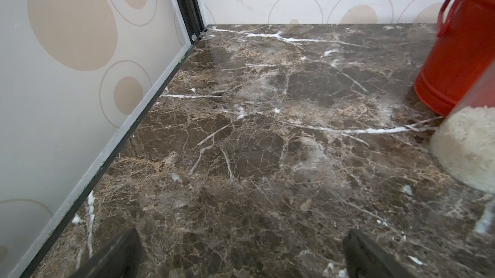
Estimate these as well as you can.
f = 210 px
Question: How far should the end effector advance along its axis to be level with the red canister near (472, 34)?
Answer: Approx. 11.6 cm

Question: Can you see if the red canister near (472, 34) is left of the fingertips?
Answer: No

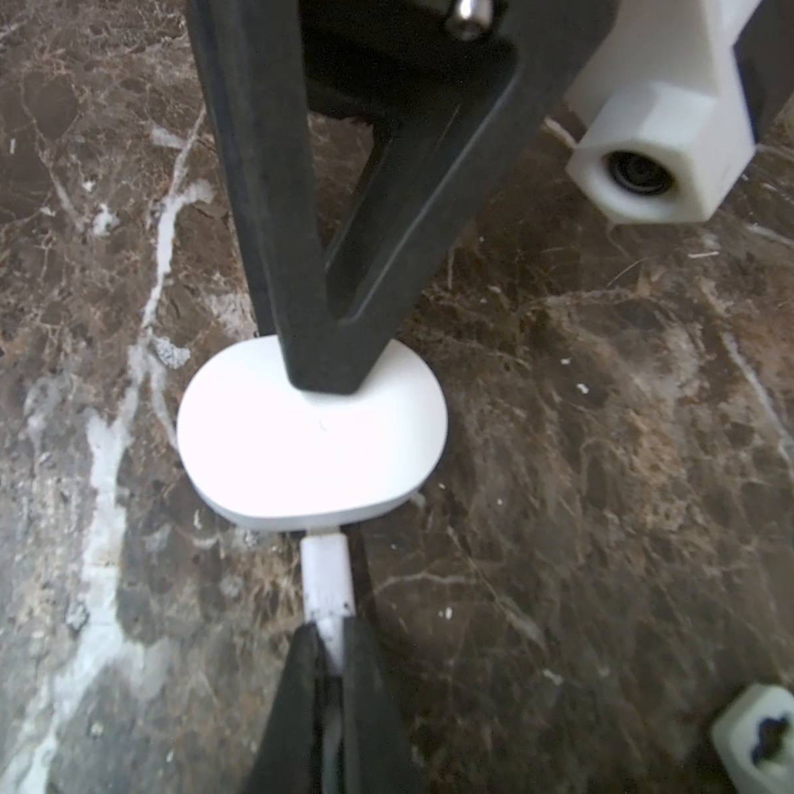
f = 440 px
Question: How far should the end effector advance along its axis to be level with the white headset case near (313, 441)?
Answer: Approx. 1.7 cm

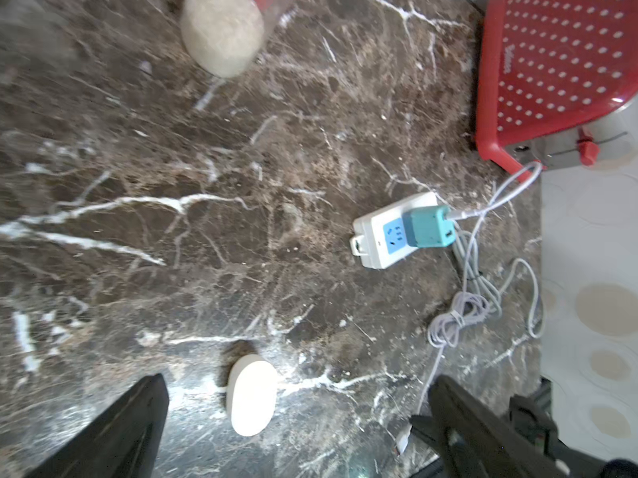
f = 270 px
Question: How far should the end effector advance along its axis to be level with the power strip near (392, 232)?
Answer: Approx. 22.2 cm

